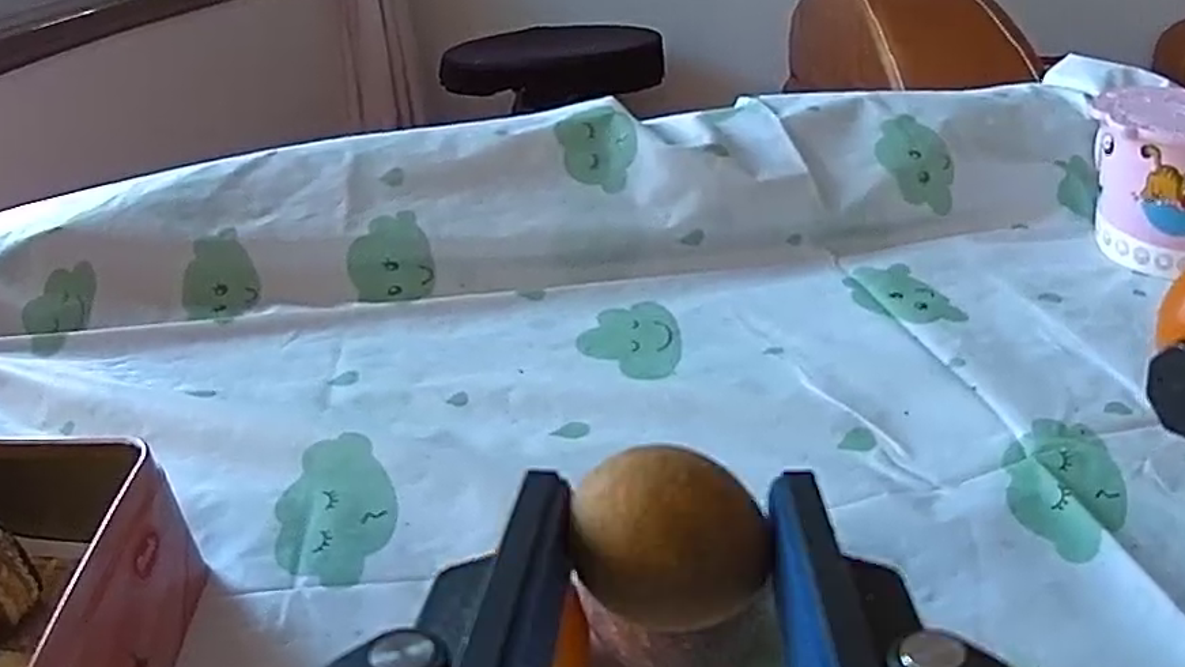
Query: If this image were split down the middle into two tiles, which tile would lack the patterned cup, right or left?
Result: Left.
Query: Compared with the patterned cup, which side edge of the frame is the small brown fruit at x=672, y=549 farther from, right or left?
Result: Right.
Query: After rotating the image 180 degrees, would the small brown fruit at x=672, y=549 be shown higher than the patterned cup?
Result: Yes.
Query: Turn the image upside down: which of the small brown fruit at x=672, y=549 or the patterned cup would now appear lower?
Result: The patterned cup.
